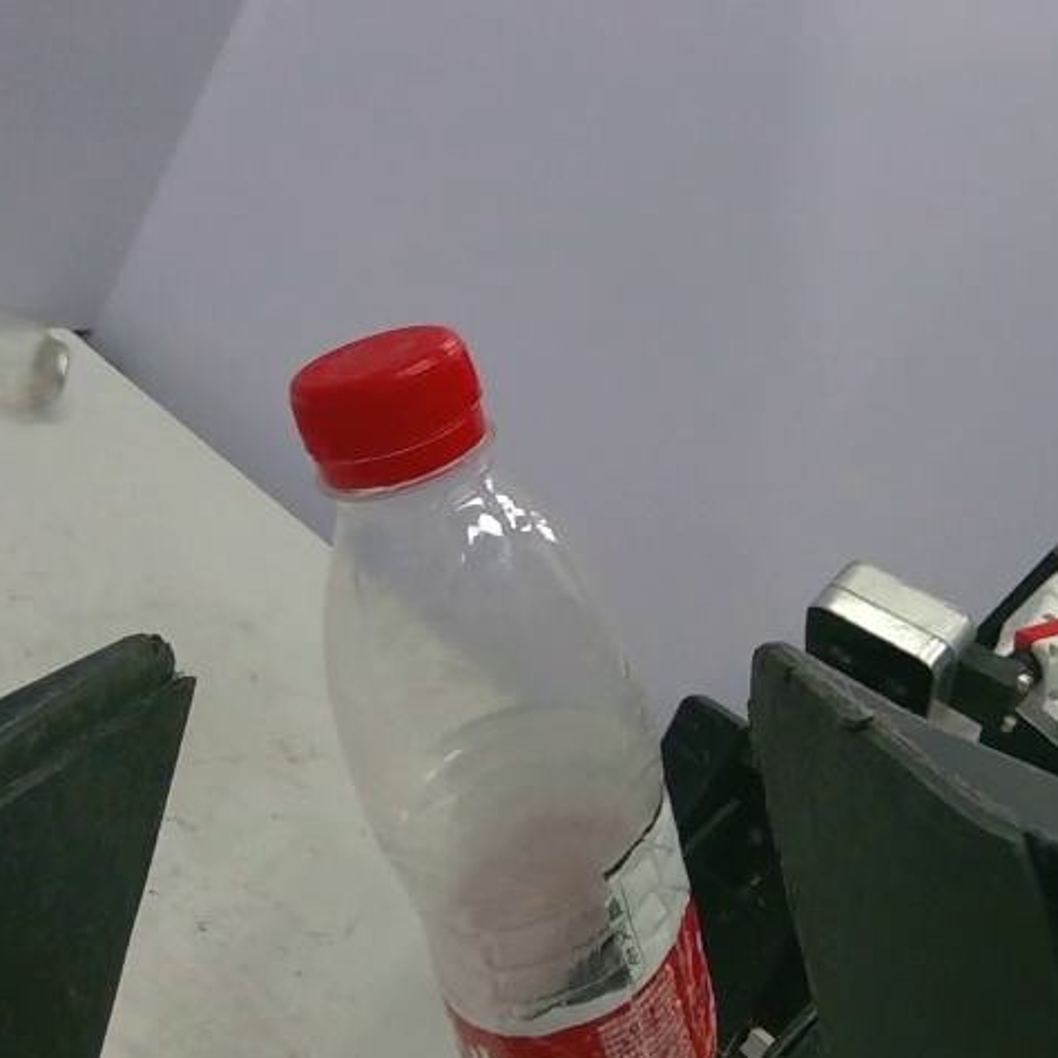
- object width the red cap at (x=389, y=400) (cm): 3
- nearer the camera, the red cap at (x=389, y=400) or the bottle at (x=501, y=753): red cap
